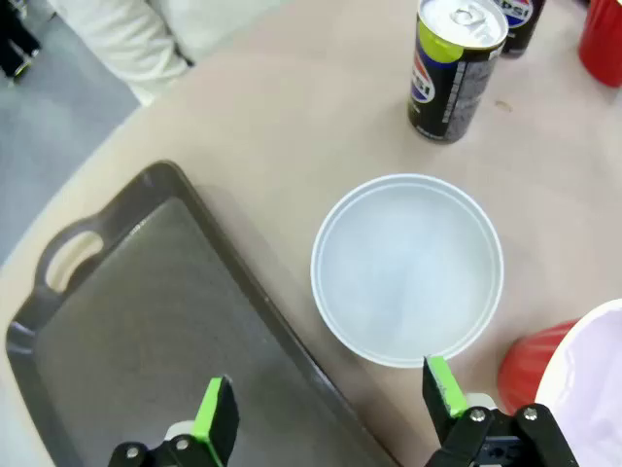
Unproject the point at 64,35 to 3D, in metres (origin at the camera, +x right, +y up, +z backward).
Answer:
(-1.490, 1.283, -1.566)

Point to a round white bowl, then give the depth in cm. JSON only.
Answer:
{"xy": [407, 268], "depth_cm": 24.2}

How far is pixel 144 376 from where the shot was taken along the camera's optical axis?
0.774 feet

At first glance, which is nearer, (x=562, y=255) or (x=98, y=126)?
(x=562, y=255)

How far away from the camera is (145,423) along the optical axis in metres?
0.228

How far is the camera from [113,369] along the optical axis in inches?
9.39

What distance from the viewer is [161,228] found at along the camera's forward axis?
26.0cm

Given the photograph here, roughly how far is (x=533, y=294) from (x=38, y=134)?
2021 mm

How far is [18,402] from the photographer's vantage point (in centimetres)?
24.4

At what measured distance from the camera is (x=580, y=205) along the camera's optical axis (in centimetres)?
24.4

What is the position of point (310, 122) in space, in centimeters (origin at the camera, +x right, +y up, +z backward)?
(0.6, 9.5, -27.2)

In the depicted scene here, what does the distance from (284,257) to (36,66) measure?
2.348 m

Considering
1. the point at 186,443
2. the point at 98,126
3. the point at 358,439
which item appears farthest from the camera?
the point at 98,126

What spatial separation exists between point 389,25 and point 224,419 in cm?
34.5

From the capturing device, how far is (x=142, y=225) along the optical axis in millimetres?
262

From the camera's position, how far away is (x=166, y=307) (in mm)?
247

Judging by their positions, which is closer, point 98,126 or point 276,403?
point 276,403
